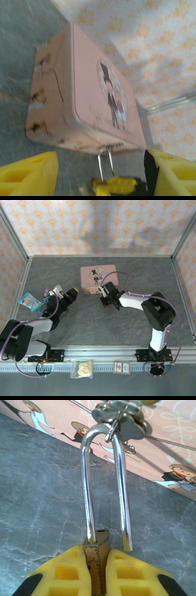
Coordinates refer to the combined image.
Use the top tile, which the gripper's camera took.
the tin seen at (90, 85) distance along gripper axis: 14.0 centimetres
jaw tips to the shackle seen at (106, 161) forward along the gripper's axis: 18.8 centimetres
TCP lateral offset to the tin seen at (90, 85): left 1.7 centimetres
